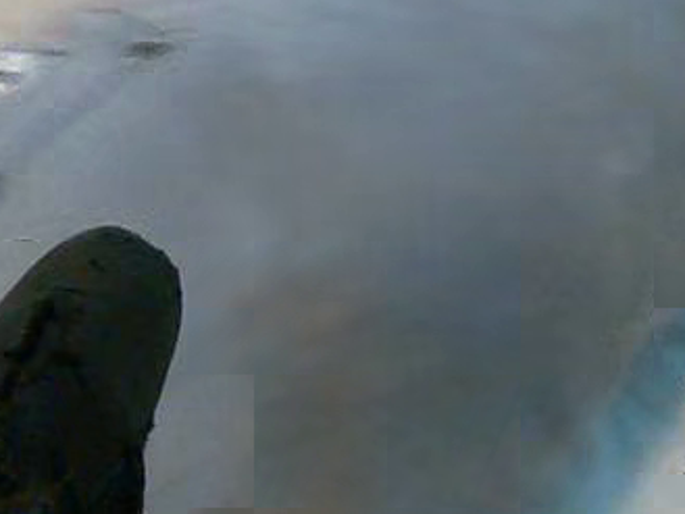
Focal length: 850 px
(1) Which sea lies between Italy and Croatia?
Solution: The Adriatic Sea
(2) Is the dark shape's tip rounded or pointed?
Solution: The tip of the dark shape is rounded.
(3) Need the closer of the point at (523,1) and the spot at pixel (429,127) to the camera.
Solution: The spot at pixel (429,127).
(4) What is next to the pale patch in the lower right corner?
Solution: A blurry blue band is next to the pale patch.
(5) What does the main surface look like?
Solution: Blurry, plain and greyish
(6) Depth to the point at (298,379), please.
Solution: 6.3 inches.
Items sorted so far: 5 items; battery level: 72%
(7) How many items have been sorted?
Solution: So far, 5 items have been sorted.
